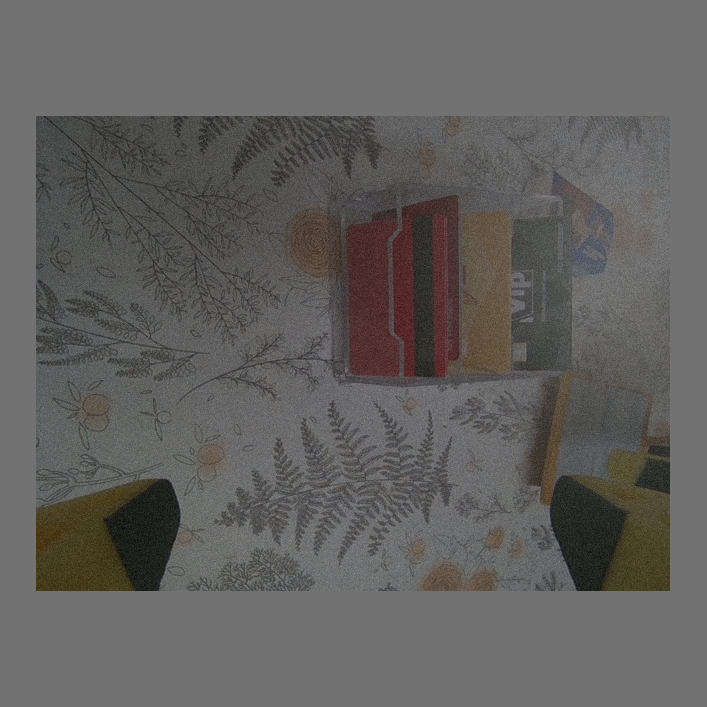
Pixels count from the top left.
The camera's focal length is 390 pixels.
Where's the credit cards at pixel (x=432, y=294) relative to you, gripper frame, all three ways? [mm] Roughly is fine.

38 mm right, 11 mm up and 128 mm forward.

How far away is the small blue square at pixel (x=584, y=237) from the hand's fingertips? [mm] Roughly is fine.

278 mm.

